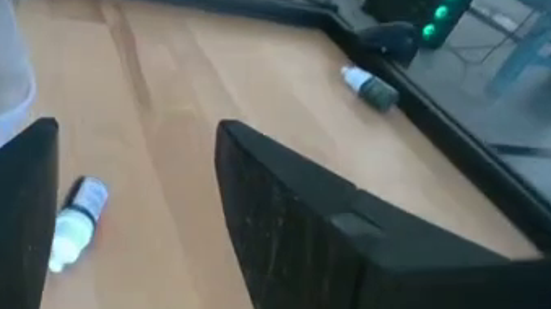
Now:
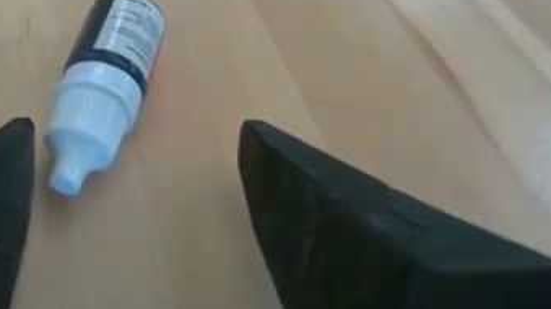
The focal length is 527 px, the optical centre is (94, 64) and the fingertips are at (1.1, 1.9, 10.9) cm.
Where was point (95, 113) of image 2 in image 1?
[70, 235]
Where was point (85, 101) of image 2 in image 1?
[66, 229]
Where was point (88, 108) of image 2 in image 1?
[67, 233]
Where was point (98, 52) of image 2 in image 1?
[74, 206]
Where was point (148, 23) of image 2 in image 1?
[100, 193]
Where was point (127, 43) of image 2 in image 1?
[89, 202]
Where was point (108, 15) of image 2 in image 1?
[80, 187]
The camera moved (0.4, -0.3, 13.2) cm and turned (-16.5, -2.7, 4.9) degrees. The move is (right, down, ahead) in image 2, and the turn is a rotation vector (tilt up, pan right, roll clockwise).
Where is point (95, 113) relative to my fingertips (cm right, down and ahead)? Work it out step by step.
Match in image 1: (70, 235)
Lens distortion: small
Corrected for the turn = (70, 235) rotated by (16.5, 2.7, -4.9) degrees = (103, 78)
Parallax in y = 78 - 113 = -35 px
Pixels from centre = 78 - 64 = 14 px
Depth = (focal length * move down - pixels from centre * move ahead) / parallax = (527 * (-0.3) - 14 * 13.2) / (-35) = (-158.1 - 184.8) / (-35) = -342.9 / (-35) = 9.8 cm
Right of the camera = (x - centre x) * depth / focal length = (95 - 94) * 9.8 / 527 = 0.0 cm
Down from the camera = (y - centre y) * depth / focal length = (113 - 64) * 9.8 / 527 = 0.9 cm
Offset = (right, down, depth) - fingertips = (0.0, 0.9, 9.8) - (1.1, 1.9, 10.9) = (-1.1, -1.0, -1.1) cm
Would closing now pinch that exact spot? maybe
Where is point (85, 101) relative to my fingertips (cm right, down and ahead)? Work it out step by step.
Match in image 1: (66, 229)
Lens distortion: small
Corrected for the turn = (66, 229) rotated by (16.5, 2.7, -4.9) degrees = (99, 73)
Parallax in y = 73 - 101 = -28 px
Pixels from centre = 73 - 64 = 9 px
Depth = (focal length * move down - pixels from centre * move ahead) / parallax = (527 * (-0.3) - 9 * 13.2) / (-28) = (-158.1 - 118.8) / (-28) = -276.9 / (-28) = 9.9 cm
Right of the camera = (x - centre x) * depth / focal length = (85 - 94) * 9.9 / 527 = -0.2 cm
Down from the camera = (y - centre y) * depth / focal length = (101 - 64) * 9.9 / 527 = 0.7 cm
Offset = (right, down, depth) - fingertips = (-0.2, 0.7, 9.9) - (1.1, 1.9, 10.9) = (-1.3, -1.2, -1.0) cm
Would closing now pinch that exact spot? maybe
